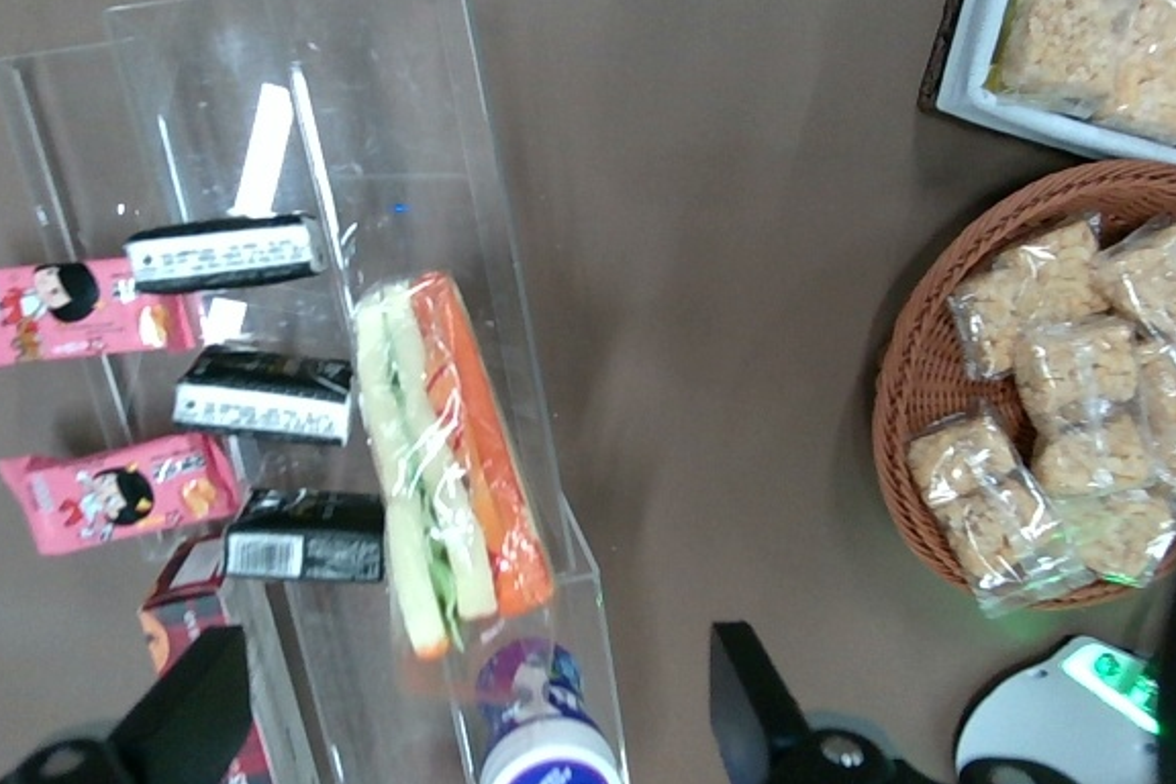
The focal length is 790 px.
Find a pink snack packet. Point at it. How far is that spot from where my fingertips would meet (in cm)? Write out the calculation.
Where the fingertips would meet: pixel (486, 630), depth ≈ 15.5 cm
Pink snack packet: pixel (70, 309), depth ≈ 39.3 cm
Forward = object depth - fingertip depth = 39.3 - 15.5 = 23.8 cm
Right of the fingertips ≈ -22.4 cm
Down from the fingertips ≈ -7.9 cm
Straight-line distance = √(forward² + right² + down²) = √(23.8² + (-22.4)² + (-7.9)²) = 33.6 cm
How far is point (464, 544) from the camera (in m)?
0.26
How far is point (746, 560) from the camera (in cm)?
54.6
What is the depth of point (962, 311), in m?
0.48
